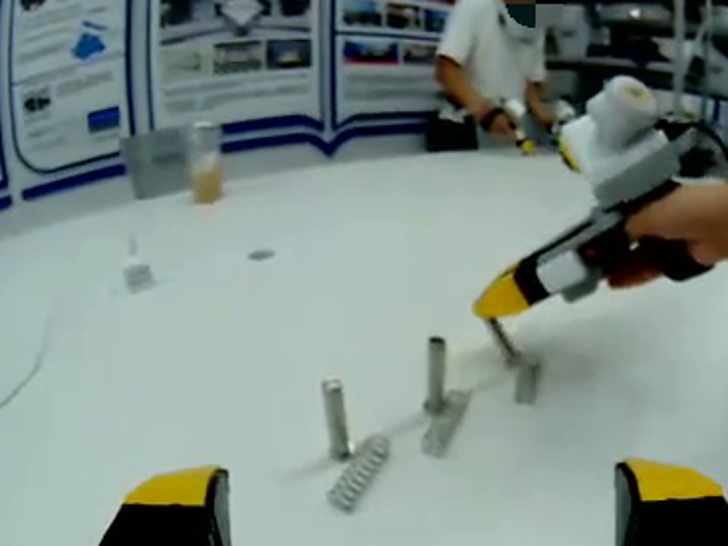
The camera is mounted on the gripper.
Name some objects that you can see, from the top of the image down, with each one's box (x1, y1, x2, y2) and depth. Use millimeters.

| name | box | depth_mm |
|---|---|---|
| clear plastic bottle | [186, 121, 224, 205] | 795 |
| small white object | [123, 234, 155, 292] | 430 |
| metal cylinder | [425, 336, 446, 415] | 261 |
| metal cylinder | [321, 379, 351, 461] | 223 |
| metal spring | [327, 435, 391, 514] | 245 |

